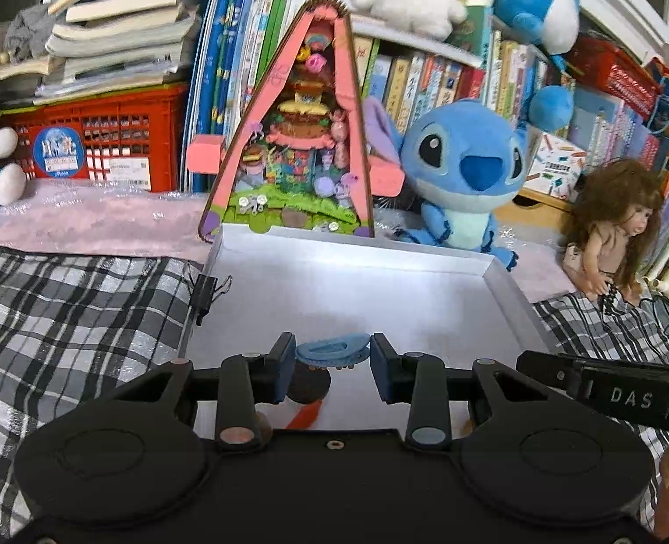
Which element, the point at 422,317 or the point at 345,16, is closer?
the point at 345,16

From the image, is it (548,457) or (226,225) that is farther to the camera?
(226,225)

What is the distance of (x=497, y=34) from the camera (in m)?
0.337

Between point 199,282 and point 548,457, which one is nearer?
point 548,457

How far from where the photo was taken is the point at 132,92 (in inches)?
10.45

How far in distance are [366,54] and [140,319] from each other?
0.374 meters

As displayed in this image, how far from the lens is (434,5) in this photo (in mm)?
319

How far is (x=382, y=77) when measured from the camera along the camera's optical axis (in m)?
0.380

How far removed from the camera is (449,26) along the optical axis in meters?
0.326

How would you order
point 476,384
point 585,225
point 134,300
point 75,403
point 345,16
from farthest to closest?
point 585,225, point 134,300, point 345,16, point 75,403, point 476,384

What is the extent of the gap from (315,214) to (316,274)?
2.64 inches

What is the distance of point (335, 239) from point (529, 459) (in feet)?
0.899

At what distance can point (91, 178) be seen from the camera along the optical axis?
0.336m

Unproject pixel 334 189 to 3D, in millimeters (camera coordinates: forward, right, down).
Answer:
(307, 0, -79)

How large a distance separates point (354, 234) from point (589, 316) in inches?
13.35

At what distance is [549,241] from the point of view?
1.525 ft

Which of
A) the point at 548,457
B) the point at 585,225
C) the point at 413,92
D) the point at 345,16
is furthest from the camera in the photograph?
the point at 585,225

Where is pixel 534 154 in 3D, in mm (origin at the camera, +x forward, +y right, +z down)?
(405, 304, -176)

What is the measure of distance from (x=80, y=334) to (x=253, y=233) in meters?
0.180

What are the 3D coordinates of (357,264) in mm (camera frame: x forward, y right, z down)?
(320, 23, -8)

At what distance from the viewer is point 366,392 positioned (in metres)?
0.219

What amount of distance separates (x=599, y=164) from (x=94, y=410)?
0.669 m

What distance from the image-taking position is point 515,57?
0.359 metres
